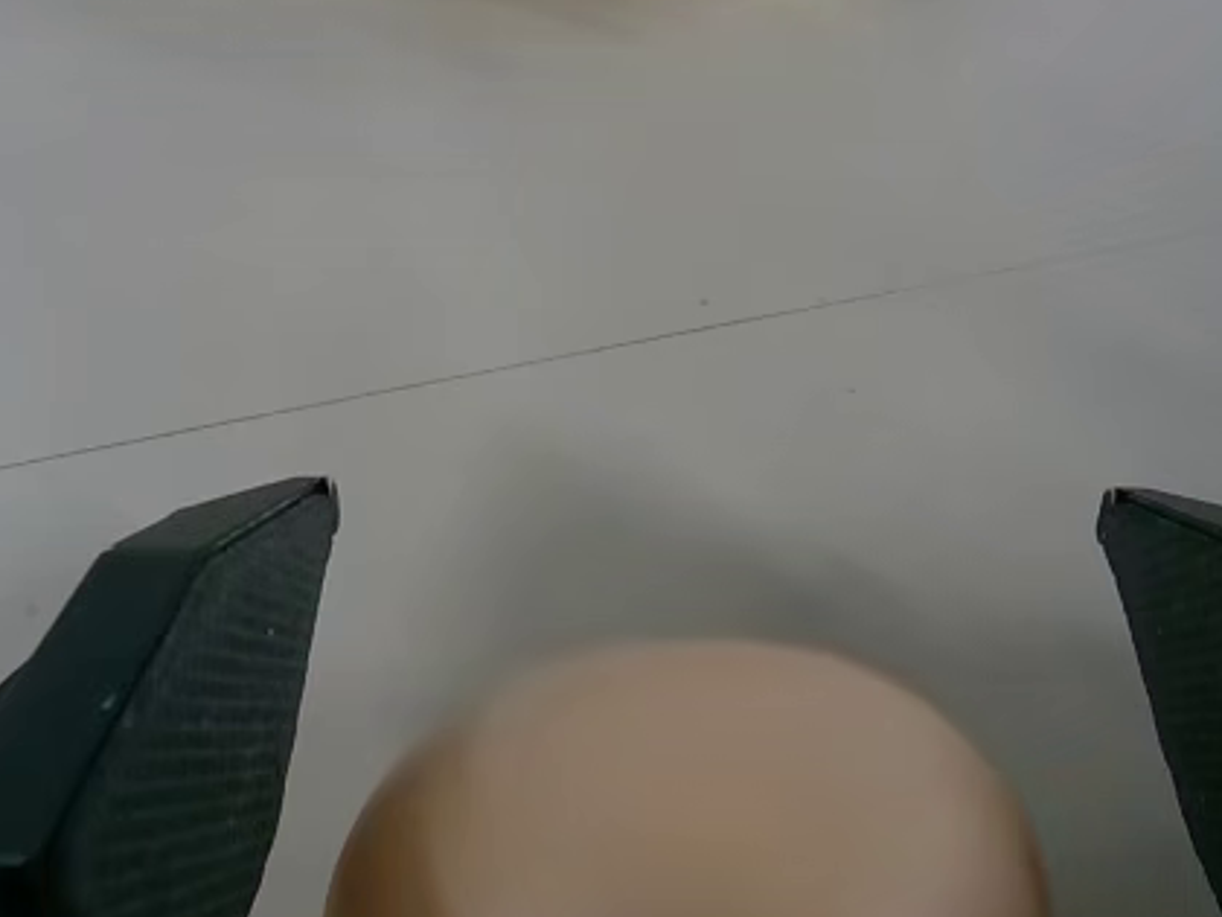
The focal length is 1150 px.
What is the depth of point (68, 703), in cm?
6.2
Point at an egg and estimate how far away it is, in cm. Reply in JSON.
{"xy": [699, 892], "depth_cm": 7.6}
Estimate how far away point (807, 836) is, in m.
0.08
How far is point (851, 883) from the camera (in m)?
0.08
